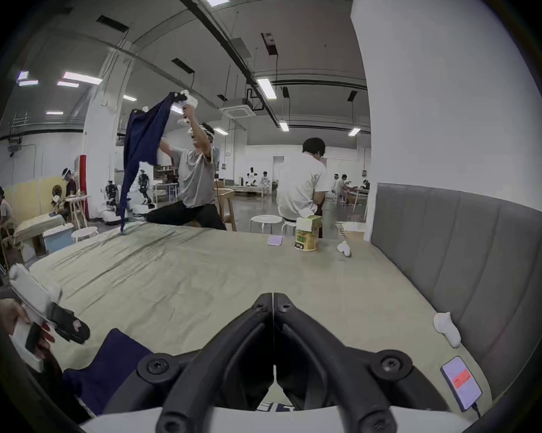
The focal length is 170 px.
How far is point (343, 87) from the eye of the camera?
18.681 feet

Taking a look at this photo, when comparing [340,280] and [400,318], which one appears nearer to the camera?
[400,318]

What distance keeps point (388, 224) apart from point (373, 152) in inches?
32.61

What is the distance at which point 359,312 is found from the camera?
0.389 meters

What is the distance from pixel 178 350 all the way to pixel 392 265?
2.851 feet

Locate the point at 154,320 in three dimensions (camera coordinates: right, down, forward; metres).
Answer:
(-0.308, 0.269, 0.316)

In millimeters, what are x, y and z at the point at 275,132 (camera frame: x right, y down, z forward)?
(232, -4534, 8385)

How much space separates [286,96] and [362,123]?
4398 millimetres

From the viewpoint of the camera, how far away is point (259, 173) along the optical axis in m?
8.892

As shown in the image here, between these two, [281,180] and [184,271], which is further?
[281,180]

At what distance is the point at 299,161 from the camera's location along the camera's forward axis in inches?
54.09

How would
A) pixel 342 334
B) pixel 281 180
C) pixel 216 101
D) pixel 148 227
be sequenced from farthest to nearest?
pixel 216 101 → pixel 281 180 → pixel 148 227 → pixel 342 334

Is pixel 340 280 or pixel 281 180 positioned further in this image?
pixel 281 180

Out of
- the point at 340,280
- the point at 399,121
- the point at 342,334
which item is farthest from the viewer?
the point at 399,121

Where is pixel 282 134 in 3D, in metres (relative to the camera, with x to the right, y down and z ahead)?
(0.579, -4.377, 8.355)

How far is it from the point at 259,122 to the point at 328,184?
8.704m

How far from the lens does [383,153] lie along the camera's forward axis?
3.372 feet

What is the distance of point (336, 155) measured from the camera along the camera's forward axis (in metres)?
8.070

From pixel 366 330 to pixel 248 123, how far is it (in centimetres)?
996.2

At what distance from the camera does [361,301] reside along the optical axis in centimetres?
43.2

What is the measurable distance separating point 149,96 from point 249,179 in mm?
7030

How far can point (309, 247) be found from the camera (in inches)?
33.31

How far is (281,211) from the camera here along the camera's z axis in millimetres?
1496
